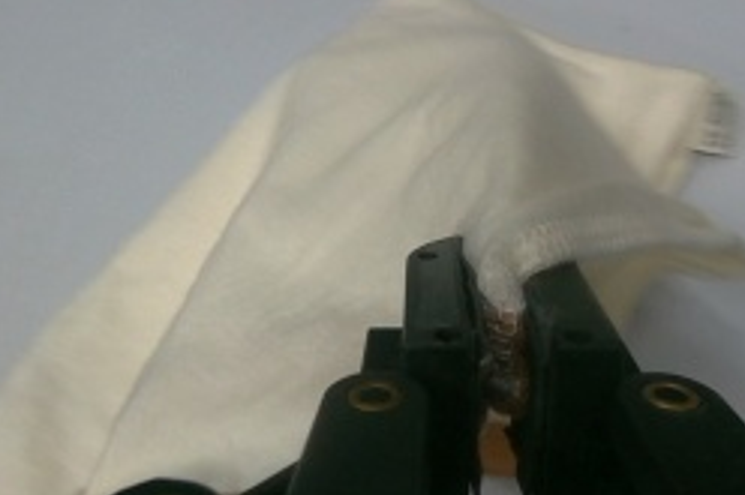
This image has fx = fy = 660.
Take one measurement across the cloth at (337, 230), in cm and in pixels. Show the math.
True size ≈ 22.5 cm
Opposite edges: (14, 371), (694, 75)
Apparent size = sqrt((694 - 14)^2 + (371 - 75)^2) = 742 px
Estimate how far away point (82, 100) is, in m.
0.243
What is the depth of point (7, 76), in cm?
25.6
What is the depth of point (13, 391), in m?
0.189
